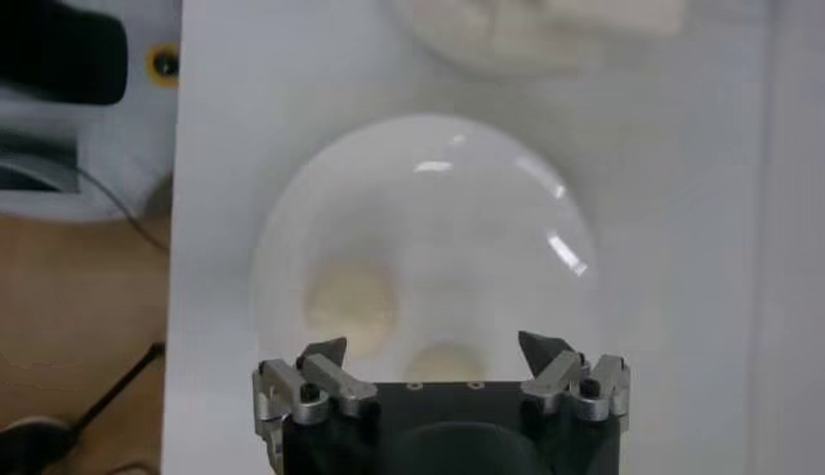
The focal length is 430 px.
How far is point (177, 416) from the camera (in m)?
0.36
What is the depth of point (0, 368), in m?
0.96
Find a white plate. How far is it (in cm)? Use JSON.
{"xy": [426, 208], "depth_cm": 39.2}
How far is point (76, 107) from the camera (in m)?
0.77
